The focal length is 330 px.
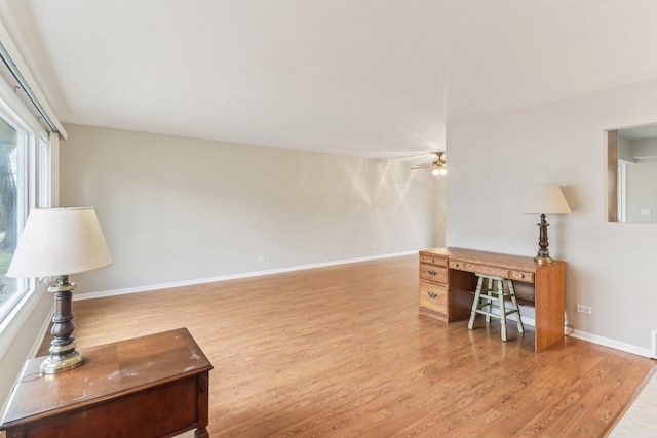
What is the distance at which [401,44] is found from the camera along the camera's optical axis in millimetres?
2324

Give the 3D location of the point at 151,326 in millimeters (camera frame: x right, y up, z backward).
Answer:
(-1998, -1216, -3693)

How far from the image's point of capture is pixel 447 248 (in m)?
4.24

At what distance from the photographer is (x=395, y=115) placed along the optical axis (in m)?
4.14

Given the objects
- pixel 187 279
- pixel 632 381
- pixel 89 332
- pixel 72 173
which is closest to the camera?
pixel 632 381

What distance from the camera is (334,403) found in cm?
222

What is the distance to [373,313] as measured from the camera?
4.06m

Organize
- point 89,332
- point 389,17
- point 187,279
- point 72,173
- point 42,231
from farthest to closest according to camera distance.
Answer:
point 187,279
point 72,173
point 89,332
point 389,17
point 42,231

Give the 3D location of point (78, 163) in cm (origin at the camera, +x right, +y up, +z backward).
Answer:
(-358, 79, -468)

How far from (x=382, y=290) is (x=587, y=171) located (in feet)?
9.85

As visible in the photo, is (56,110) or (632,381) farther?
(56,110)

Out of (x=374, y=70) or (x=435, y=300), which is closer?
(x=374, y=70)

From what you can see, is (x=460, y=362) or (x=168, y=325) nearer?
(x=460, y=362)

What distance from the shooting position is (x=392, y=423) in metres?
2.02

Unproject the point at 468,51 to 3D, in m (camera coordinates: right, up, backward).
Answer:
(1.04, 1.24, -2.42)

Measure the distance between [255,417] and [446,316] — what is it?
2431mm

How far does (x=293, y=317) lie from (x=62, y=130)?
3.68 m

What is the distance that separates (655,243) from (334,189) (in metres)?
5.28

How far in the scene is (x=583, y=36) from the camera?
7.15ft

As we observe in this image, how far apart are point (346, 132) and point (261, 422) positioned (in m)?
4.13

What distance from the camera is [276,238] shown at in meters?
6.47

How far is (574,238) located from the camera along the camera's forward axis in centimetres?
335

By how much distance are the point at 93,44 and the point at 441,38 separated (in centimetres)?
247
